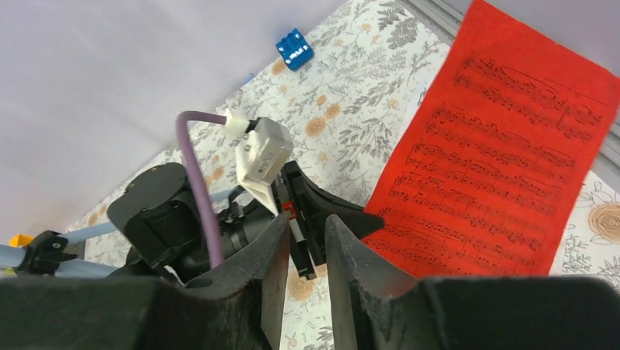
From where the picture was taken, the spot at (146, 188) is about 26 cm away.
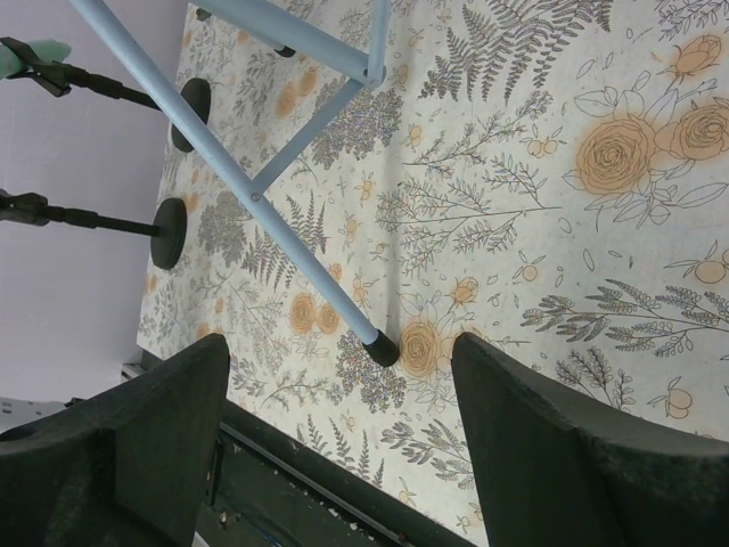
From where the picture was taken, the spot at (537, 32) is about 31 cm away.
